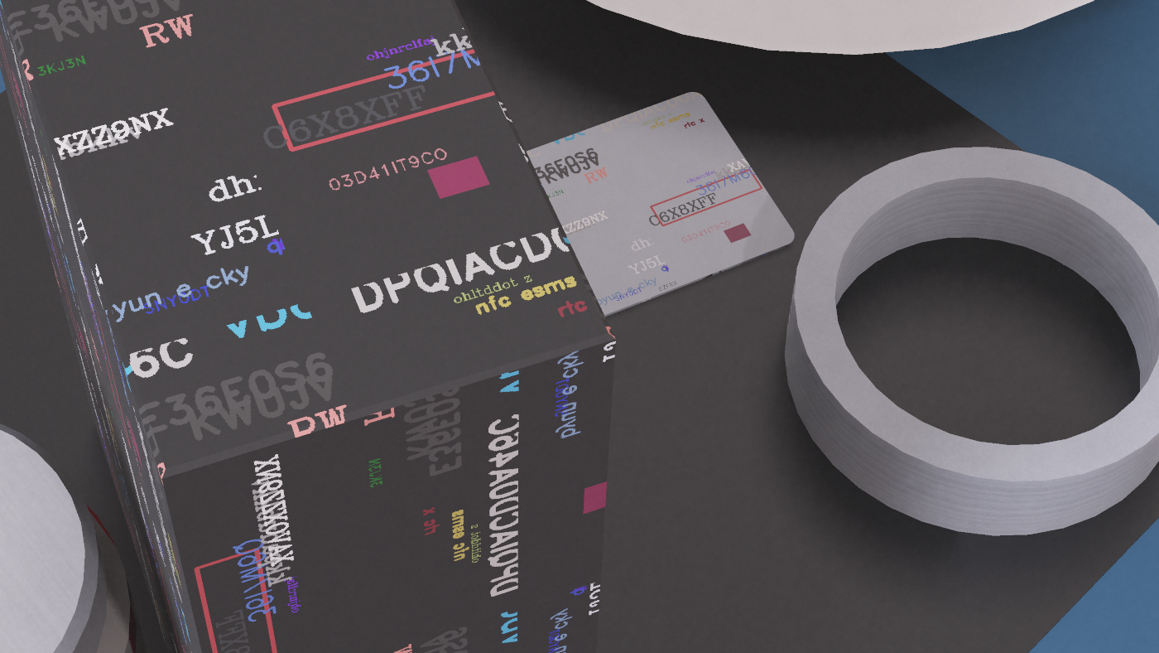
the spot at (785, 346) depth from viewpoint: 58 cm
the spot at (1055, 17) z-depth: 64 cm
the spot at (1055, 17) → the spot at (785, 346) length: 13 cm
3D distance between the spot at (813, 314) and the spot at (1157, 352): 8 cm
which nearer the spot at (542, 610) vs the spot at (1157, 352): the spot at (542, 610)
